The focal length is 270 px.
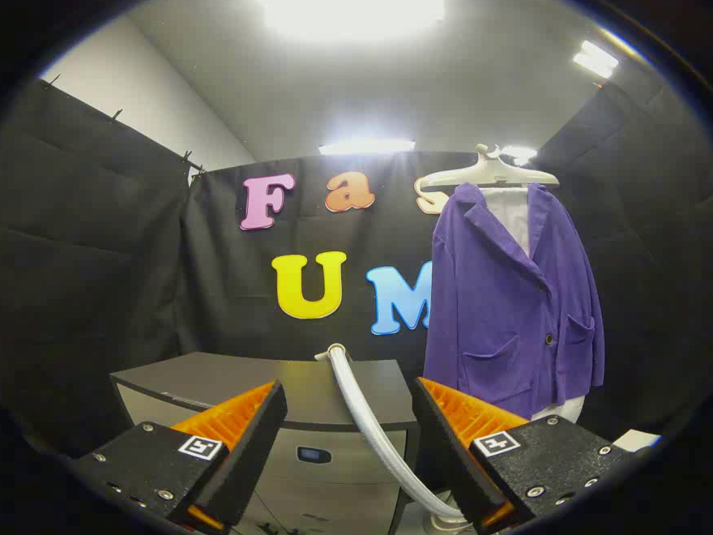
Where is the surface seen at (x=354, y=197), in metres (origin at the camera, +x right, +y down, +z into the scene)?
(-0.008, -0.369, 1.180)

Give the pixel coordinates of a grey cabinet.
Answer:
(314, 463)

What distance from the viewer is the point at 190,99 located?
1.447 m

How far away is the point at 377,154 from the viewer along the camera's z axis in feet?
4.112

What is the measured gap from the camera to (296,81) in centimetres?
178.3

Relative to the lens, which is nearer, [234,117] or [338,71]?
[338,71]

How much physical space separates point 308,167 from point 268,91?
156.9 cm

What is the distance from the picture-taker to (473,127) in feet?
8.512

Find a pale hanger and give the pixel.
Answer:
(489,174)

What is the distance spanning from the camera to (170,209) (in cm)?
99.8

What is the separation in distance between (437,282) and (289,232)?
2.608ft

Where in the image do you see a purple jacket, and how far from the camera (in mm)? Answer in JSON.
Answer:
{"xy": [513, 309], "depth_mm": 447}

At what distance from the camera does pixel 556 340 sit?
39.7 cm

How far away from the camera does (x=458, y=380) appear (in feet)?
1.420

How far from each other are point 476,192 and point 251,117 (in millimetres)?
2711

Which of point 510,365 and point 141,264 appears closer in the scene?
point 510,365

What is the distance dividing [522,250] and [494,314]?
0.514ft

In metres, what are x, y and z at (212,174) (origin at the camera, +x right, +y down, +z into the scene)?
(-0.749, -0.564, 1.169)

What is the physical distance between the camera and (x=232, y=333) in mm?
977

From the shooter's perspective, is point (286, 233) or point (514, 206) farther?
point (286, 233)
